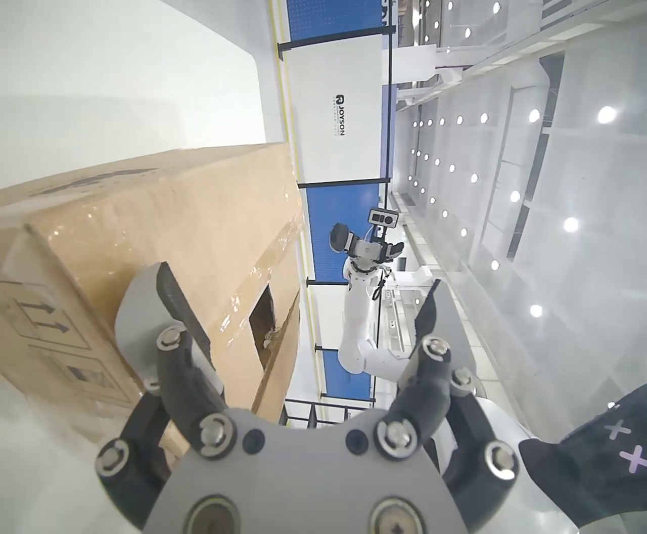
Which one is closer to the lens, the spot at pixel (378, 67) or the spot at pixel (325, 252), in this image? the spot at pixel (378, 67)
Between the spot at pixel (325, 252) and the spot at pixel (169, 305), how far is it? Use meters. 3.4 m
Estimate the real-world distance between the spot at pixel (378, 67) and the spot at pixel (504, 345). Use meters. 4.8 m
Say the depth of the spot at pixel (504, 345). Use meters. 4.2 m
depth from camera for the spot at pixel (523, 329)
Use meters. 4.0 m
